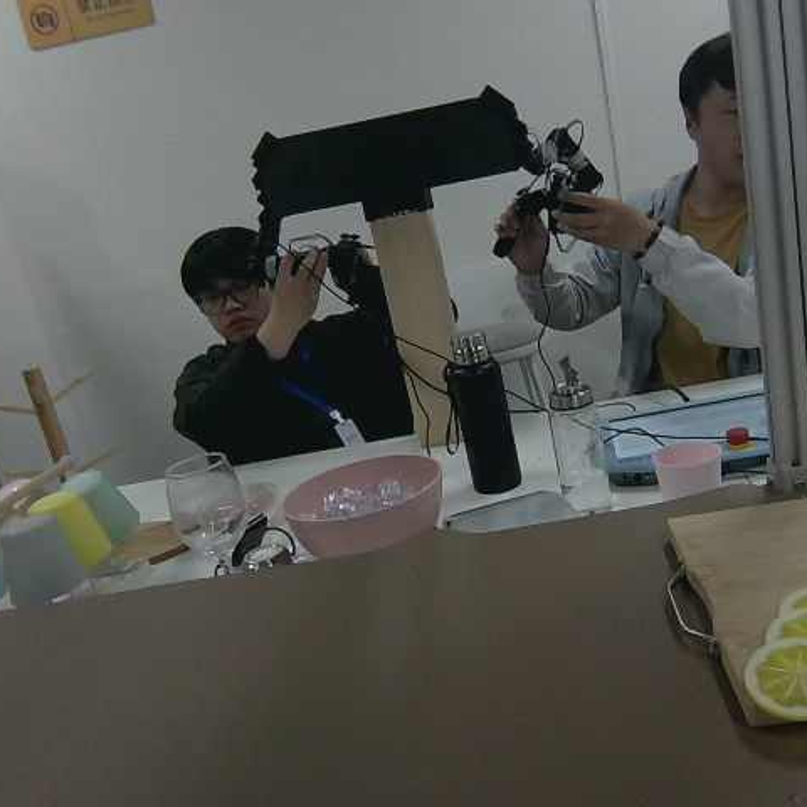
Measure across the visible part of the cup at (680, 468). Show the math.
Actual size ≈ 7.0 cm
Endpoints: (656, 475), (720, 459)
Size in pixels = √((720 − 656)² + (475 − 459)²) = 66 px
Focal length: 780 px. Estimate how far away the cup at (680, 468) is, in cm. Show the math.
Distance = focal length × actual size / size in pixels = 780 × 7.0 / 66 = 82.7 cm
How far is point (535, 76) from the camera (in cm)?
240.1
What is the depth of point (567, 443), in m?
0.928
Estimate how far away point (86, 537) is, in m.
0.908
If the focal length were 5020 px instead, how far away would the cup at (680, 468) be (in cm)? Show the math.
Distance = focal length × actual size / size in pixels = 5020 × 7.0 / 66 = 532.4 cm
